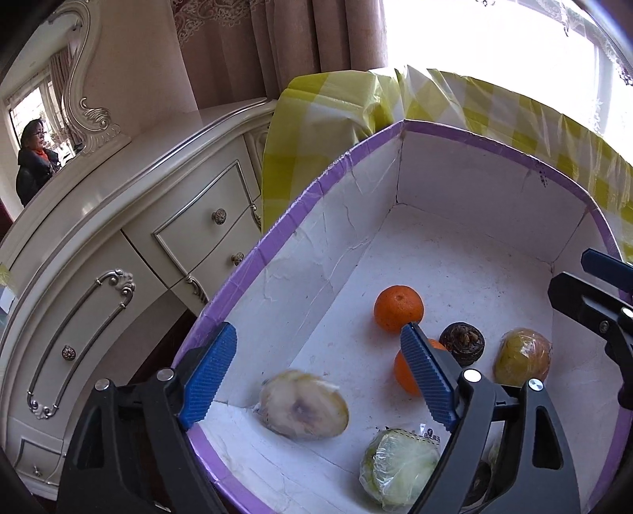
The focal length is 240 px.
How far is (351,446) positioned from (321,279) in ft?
0.46

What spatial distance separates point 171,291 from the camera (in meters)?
0.38

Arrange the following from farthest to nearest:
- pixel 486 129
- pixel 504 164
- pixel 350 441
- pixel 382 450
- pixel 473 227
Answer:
pixel 486 129 > pixel 473 227 > pixel 504 164 > pixel 350 441 > pixel 382 450

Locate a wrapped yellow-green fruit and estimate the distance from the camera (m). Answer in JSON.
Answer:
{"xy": [303, 403], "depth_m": 0.144}

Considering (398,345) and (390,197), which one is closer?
(398,345)

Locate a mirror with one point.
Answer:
(48, 119)

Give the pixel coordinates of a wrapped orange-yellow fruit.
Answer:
(522, 356)

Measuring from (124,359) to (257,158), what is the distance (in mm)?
1016

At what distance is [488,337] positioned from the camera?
18.1 centimetres

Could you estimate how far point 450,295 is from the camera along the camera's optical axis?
0.706 feet

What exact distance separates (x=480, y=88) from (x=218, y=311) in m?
0.55

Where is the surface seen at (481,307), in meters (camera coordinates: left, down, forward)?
(-0.164, 0.044, 0.202)

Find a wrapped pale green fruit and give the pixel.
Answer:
(400,471)

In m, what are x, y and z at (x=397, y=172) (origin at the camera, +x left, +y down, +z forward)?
(-0.094, -0.106, 0.264)

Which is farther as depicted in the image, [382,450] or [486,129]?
[486,129]

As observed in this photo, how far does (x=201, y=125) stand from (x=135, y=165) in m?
0.13

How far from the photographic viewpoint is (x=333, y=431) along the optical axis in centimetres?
13.7

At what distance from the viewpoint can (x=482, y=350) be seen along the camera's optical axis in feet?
0.52

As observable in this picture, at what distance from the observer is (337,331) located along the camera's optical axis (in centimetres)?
21.1

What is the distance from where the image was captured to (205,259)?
0.41 meters

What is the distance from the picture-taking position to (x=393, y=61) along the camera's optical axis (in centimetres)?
35.5
